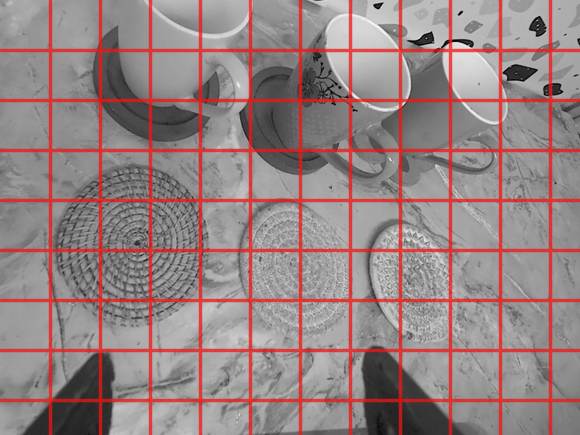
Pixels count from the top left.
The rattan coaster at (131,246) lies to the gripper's left.
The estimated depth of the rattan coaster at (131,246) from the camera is 26.7 centimetres.
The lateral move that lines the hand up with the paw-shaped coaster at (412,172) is 20.4 centimetres to the right.
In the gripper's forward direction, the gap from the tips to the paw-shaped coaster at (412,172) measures 30.5 centimetres.
